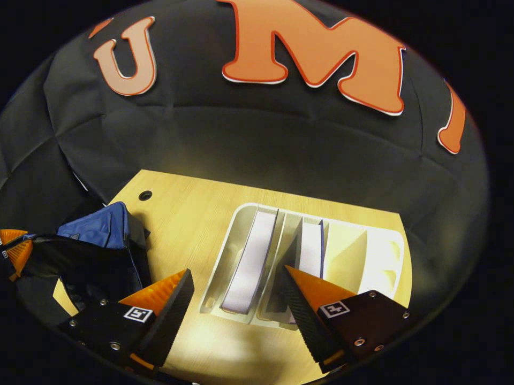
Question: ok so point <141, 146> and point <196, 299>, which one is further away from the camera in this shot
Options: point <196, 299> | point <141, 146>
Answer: point <141, 146>

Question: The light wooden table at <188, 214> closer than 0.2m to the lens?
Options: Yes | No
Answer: No

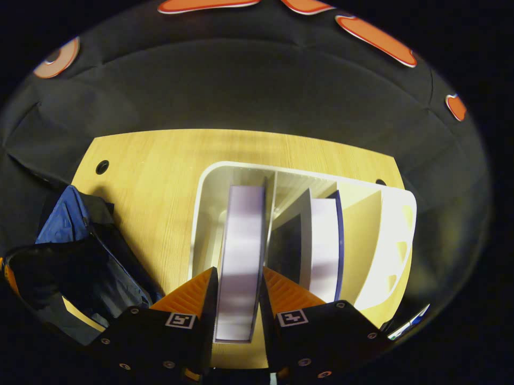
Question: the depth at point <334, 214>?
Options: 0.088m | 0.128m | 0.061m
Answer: 0.128m

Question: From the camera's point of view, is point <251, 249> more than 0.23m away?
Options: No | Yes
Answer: No

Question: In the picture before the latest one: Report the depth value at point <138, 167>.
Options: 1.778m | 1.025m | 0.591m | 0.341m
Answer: 0.591m

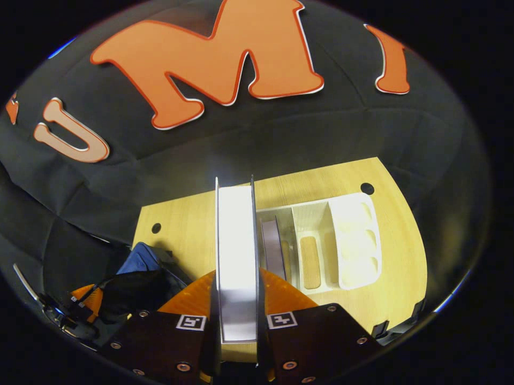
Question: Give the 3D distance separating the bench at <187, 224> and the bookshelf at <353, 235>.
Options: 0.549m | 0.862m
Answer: 0.549m

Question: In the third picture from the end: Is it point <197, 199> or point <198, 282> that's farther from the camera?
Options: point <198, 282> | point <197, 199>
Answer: point <197, 199>

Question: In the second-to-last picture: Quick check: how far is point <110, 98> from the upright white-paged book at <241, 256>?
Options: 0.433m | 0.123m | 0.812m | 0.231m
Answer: 0.433m

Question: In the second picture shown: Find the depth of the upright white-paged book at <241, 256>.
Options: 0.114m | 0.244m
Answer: 0.114m

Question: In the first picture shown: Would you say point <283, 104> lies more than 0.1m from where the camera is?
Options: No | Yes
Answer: Yes

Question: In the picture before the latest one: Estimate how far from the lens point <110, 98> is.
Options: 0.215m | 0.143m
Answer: 0.215m

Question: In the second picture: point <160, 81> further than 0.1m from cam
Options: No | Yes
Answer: Yes

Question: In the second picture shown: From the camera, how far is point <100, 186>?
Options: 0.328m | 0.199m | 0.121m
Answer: 0.328m

